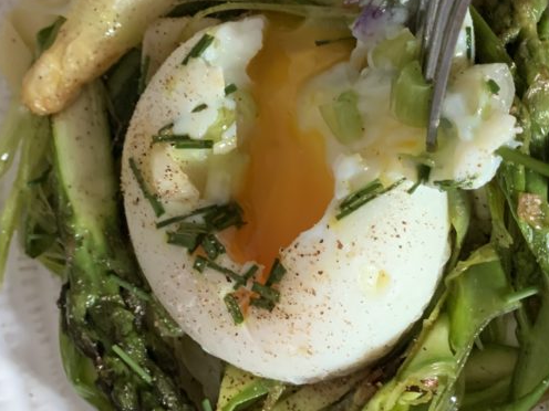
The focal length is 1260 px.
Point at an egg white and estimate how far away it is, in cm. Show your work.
Pixel: (321, 264)
Endpoints: (144, 94), (392, 345)
Size in pixels = sqrt((392 - 144)^2 + (345 - 94)^2) = 353 px
Real size: about 6.1 cm
Distance = focal length * real size / size in pixels = 1260 * 6.1 / 353 = 21.8 cm
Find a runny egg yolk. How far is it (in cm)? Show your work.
Pixel: (281, 144)
Endpoints: (268, 273), (298, 21)
Size in pixels = sqrt((298 - 268)^2 + (273 - 21)^2) = 254 px
Real size: about 4.4 cm
Distance = focal length * real size / size in pixels = 1260 * 4.4 / 254 = 21.8 cm
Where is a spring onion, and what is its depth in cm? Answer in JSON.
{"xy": [118, 11], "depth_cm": 23.9}
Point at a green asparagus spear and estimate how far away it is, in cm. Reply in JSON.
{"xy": [115, 296], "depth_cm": 24.3}
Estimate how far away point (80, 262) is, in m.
0.244
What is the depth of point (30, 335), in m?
0.260
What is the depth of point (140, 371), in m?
0.240
